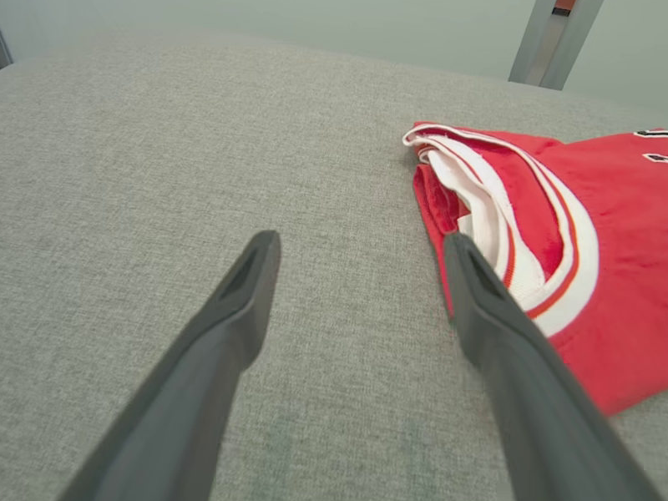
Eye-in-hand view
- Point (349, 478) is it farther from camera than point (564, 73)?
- No
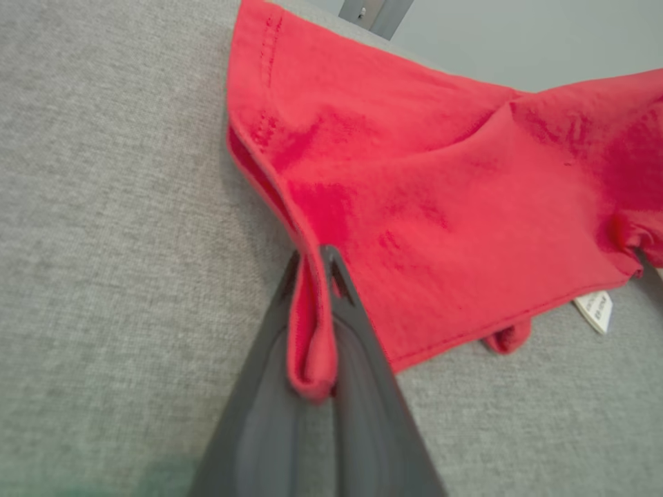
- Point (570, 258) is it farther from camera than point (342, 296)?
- Yes
